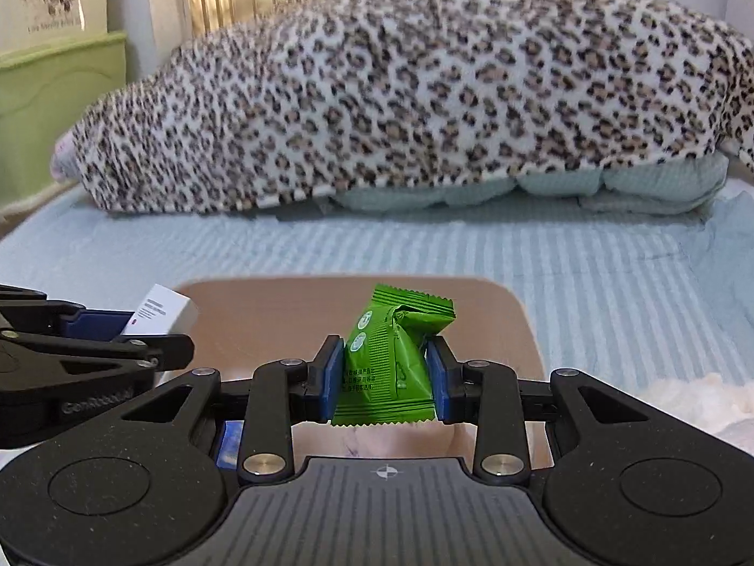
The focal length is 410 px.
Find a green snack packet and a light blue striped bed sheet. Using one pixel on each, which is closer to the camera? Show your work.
Green snack packet: pixel (391, 361), depth ≈ 11.7 cm
Light blue striped bed sheet: pixel (632, 264), depth ≈ 44.8 cm
Depths: 11.7 < 44.8
Closer to the camera: green snack packet
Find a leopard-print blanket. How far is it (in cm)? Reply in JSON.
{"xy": [415, 91], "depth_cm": 51.1}
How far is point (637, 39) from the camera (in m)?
0.416
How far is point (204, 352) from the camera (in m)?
0.346
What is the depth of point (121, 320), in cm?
17.8
